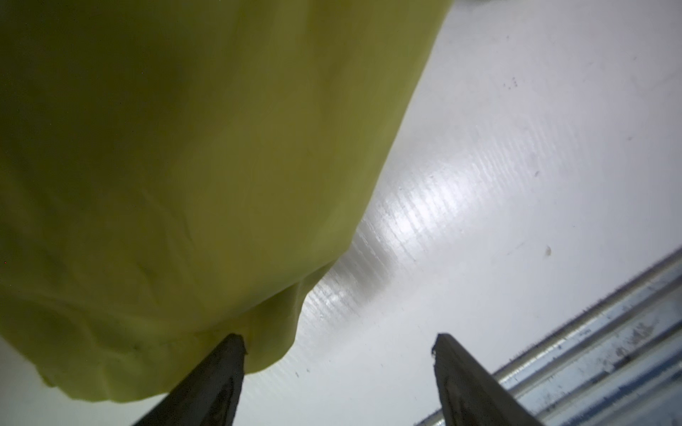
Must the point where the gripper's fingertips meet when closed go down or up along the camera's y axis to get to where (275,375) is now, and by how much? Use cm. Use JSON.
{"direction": "down", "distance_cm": 3.8}

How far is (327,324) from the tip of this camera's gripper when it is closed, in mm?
42

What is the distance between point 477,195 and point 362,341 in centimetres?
10.0

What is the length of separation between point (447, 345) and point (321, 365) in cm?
8.5

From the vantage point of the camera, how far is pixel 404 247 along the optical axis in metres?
0.128

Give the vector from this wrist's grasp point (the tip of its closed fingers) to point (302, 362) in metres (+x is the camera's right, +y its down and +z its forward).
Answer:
(-0.022, 0.031, 0.045)

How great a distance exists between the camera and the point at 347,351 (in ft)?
0.458

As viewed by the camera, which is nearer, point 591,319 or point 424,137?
point 424,137

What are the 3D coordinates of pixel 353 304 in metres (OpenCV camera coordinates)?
(0.007, 0.048, 0.133)

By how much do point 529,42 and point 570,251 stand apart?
0.355 feet

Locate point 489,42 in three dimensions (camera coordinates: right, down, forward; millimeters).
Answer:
(69, -74, 110)

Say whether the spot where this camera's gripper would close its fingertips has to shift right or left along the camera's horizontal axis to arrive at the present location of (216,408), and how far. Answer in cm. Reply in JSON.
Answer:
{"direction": "left", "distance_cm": 4.0}

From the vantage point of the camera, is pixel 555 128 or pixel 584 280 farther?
pixel 584 280

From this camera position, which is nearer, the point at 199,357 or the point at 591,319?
the point at 199,357

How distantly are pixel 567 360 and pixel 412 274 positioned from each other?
0.121m

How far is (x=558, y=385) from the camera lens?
155mm

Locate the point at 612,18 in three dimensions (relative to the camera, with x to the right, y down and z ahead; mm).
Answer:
(128, -86, 112)

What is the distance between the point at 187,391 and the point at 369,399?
12.0cm

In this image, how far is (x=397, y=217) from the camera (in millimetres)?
125

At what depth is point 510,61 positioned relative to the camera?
0.113 meters

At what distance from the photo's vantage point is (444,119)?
0.116 m

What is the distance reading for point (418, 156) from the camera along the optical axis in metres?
0.119

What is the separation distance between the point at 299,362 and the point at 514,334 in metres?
0.132

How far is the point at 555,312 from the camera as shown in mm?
145

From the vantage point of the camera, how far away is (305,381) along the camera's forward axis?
0.142 m
